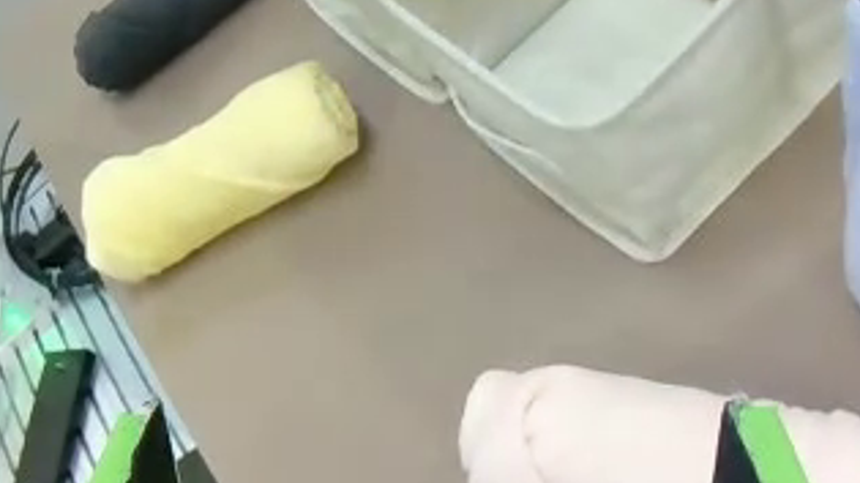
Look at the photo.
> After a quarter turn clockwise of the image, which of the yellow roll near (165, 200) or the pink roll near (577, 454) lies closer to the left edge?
The pink roll
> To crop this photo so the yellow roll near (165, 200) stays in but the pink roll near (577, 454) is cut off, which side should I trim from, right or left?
Right
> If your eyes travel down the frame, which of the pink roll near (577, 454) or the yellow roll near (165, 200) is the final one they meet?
The pink roll
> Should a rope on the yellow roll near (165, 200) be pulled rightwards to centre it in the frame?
Yes
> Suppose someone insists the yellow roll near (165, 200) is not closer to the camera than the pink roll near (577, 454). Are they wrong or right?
Right
